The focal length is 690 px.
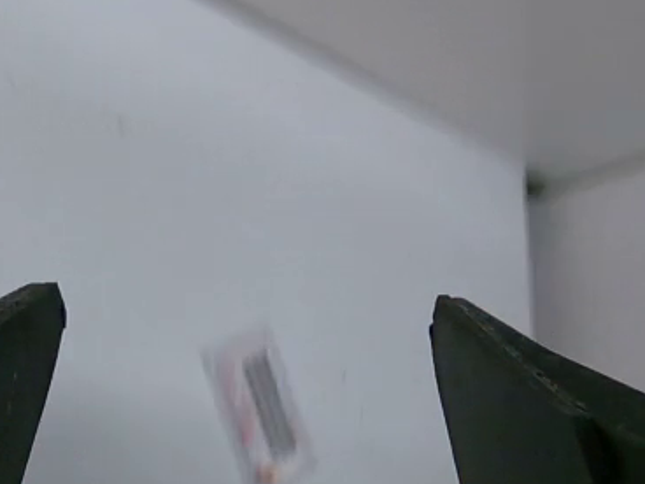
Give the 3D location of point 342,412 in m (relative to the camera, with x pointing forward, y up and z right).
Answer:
(0.580, -0.142, 0.016)

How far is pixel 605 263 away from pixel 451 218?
203 mm

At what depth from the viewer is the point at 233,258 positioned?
0.538 metres

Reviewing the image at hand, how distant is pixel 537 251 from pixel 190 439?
551 millimetres

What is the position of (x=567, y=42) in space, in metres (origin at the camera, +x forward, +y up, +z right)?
(0.623, 0.177, 0.216)

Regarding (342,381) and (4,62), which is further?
(342,381)

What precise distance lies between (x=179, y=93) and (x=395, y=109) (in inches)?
10.22

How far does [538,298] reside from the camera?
0.860 m

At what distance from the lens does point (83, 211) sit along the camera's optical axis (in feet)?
1.511

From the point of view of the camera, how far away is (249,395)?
0.521 meters

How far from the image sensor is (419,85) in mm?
702

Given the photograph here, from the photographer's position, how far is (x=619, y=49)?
0.627 meters

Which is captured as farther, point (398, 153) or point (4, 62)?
point (398, 153)

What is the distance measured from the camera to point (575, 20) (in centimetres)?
59.2

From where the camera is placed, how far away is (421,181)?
28.31 inches

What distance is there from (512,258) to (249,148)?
0.373 metres

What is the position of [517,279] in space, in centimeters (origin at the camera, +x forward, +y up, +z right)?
(80.0, -4.2, 22.0)

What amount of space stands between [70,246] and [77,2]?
0.608 ft

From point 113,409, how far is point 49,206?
0.141 meters

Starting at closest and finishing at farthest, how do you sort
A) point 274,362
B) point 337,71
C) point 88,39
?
point 88,39 → point 274,362 → point 337,71

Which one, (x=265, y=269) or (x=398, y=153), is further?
(x=398, y=153)

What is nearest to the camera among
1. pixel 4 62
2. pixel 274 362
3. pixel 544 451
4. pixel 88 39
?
pixel 544 451

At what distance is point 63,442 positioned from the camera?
42.0 cm
